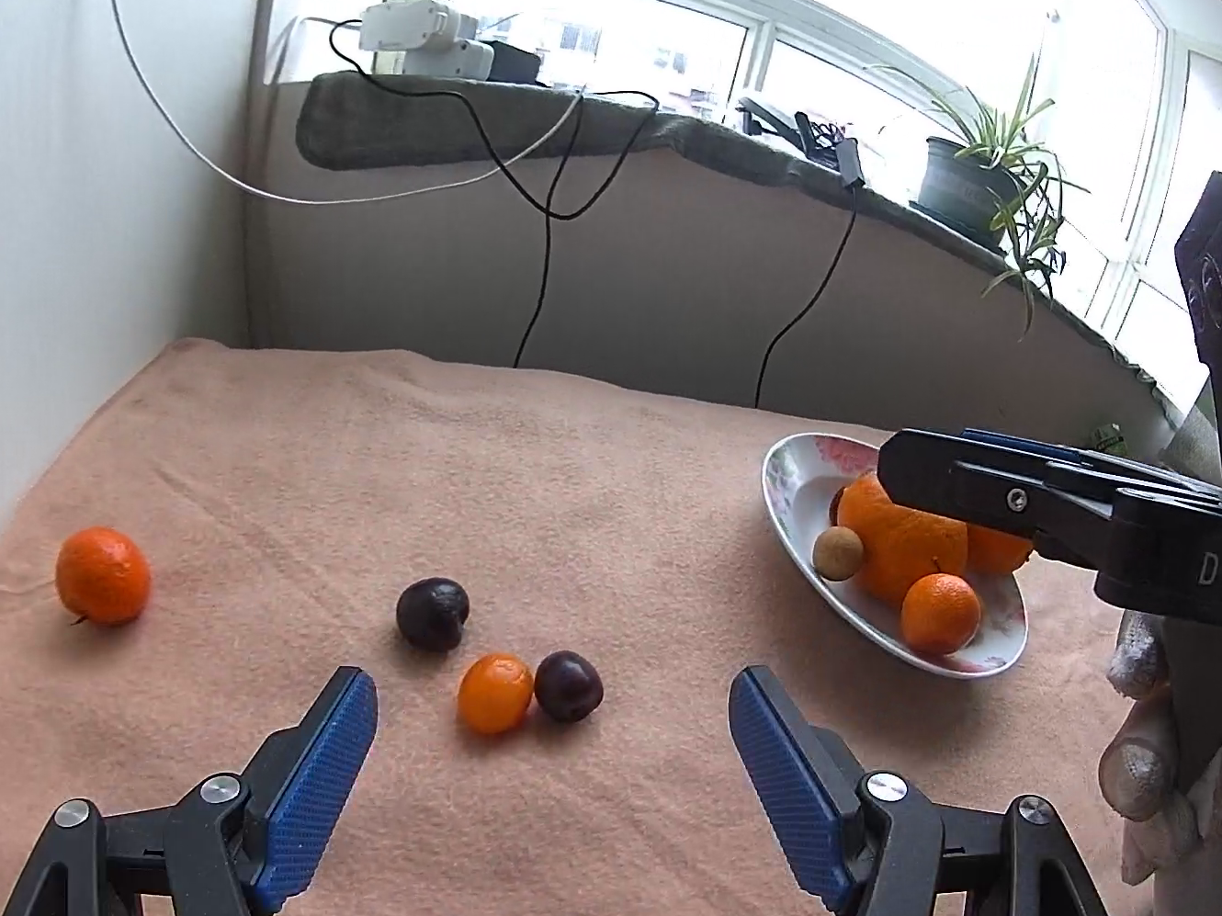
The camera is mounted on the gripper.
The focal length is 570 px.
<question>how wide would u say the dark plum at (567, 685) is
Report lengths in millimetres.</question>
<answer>23mm.</answer>
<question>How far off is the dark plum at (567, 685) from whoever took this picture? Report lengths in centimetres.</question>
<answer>17.9cm.</answer>
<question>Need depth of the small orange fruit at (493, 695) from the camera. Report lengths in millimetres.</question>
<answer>173mm.</answer>
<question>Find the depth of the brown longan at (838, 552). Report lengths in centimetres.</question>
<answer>22.5cm.</answer>
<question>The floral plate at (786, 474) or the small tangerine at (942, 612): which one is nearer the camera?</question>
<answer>The small tangerine.</answer>
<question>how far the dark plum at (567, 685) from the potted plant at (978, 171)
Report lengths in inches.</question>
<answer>27.5in.</answer>
